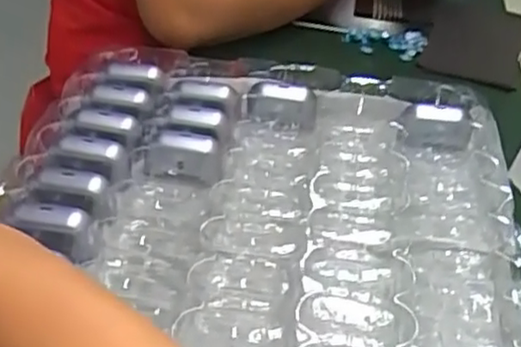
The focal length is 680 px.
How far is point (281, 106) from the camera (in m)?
0.581
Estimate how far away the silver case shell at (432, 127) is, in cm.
59.1
